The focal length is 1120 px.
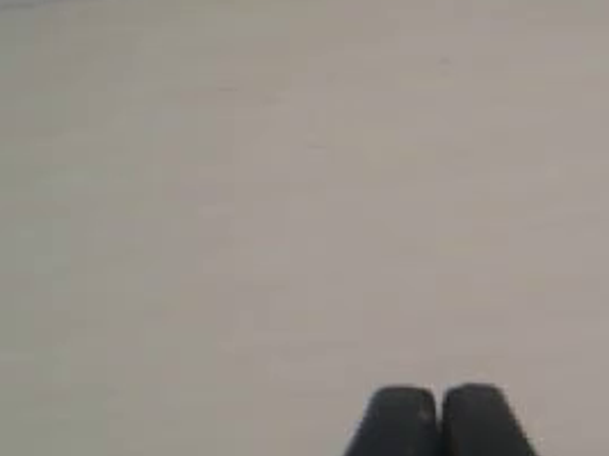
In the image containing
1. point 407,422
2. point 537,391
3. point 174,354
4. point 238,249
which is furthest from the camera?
point 238,249

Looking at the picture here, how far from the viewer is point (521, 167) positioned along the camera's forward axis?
1.539 feet

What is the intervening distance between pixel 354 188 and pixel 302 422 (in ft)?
0.432

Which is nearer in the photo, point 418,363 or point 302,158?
point 418,363

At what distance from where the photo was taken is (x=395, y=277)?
424 millimetres

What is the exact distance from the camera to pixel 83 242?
47.4 centimetres

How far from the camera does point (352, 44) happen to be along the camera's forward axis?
58.1 centimetres

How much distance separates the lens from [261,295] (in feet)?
1.406

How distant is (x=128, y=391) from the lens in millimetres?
400

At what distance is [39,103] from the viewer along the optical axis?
57.6 cm

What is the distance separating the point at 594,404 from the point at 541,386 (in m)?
0.019

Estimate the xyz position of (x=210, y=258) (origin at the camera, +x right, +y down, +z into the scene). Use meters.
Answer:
(-0.036, 0.012, 0.453)

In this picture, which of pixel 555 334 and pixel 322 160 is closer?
pixel 555 334

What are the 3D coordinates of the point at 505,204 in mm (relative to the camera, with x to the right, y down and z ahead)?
(81, -9, 451)

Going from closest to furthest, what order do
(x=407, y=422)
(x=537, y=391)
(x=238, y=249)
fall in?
(x=407, y=422) < (x=537, y=391) < (x=238, y=249)

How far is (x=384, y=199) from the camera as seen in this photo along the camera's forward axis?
46.6 centimetres

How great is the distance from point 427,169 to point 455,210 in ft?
0.108

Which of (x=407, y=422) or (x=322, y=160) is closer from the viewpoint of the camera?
(x=407, y=422)

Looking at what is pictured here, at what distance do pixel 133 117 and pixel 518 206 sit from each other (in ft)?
0.662

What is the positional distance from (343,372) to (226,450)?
0.047 metres

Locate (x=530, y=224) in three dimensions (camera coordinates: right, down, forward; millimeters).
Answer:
(89, -1, 437)

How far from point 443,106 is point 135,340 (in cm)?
18.6

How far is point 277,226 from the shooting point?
18.20 inches
